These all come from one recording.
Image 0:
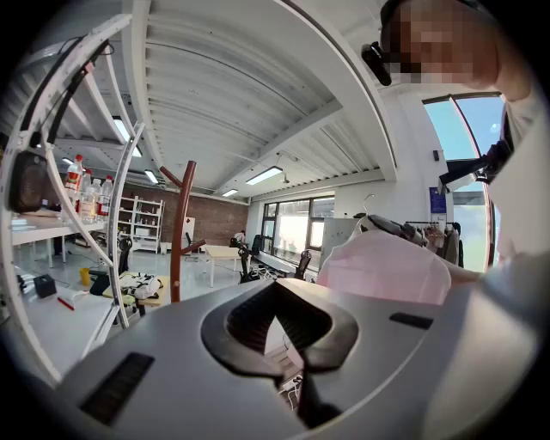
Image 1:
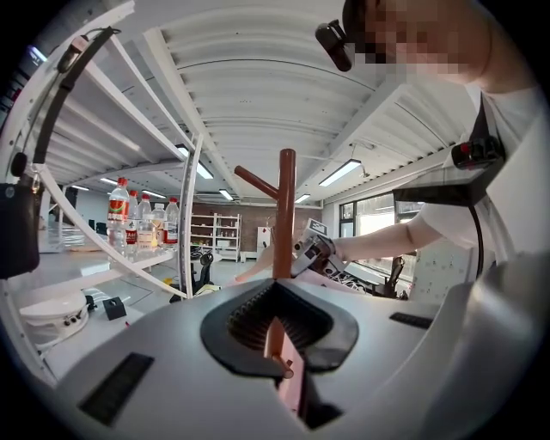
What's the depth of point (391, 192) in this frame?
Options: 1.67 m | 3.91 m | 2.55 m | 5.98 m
2.55 m
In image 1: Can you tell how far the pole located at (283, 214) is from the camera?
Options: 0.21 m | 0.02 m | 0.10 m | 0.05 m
0.21 m
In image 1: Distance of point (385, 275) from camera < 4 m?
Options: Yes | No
Yes
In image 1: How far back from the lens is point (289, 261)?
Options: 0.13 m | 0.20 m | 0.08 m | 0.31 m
0.20 m
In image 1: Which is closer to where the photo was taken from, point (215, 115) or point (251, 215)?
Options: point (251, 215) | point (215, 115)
point (215, 115)
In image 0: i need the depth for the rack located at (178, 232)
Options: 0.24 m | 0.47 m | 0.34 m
0.34 m
